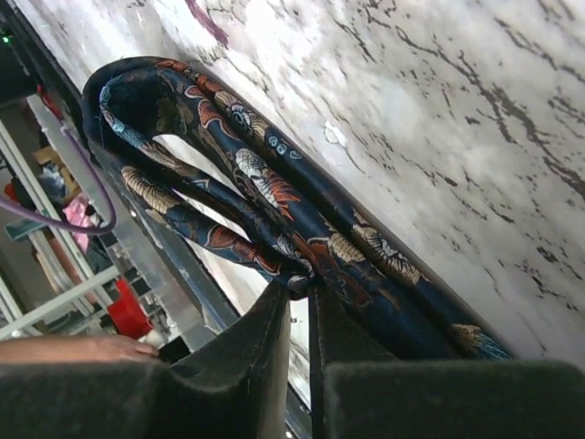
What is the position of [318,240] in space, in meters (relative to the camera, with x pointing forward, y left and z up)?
(0.106, -0.006, -0.005)

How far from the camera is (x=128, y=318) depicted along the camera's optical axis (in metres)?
1.065

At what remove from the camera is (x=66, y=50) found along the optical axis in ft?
1.001

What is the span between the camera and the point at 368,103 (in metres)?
0.084

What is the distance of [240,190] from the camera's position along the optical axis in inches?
5.09

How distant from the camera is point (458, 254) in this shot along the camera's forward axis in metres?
0.085

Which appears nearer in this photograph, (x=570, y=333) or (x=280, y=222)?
(x=570, y=333)

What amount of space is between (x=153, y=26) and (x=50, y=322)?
2.302 metres

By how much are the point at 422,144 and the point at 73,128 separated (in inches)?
17.40

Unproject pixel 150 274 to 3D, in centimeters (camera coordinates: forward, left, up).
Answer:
(69.0, 21.4, -8.4)

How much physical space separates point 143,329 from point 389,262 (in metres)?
1.052

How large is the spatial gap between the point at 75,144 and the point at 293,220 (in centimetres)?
51.7

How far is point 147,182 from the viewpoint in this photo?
0.134m

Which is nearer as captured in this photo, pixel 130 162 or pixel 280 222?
pixel 280 222

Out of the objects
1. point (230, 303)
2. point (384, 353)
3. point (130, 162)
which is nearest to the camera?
point (384, 353)

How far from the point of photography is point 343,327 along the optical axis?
0.096m

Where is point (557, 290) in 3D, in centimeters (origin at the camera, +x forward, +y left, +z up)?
(6.9, -4.3, -1.2)

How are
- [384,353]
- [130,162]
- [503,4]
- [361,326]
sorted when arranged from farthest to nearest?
1. [130,162]
2. [361,326]
3. [384,353]
4. [503,4]

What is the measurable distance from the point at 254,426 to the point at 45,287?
7.605 ft

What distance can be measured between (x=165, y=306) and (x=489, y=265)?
2.544ft

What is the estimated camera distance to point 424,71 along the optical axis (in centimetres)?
6.9

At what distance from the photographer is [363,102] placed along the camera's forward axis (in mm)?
85
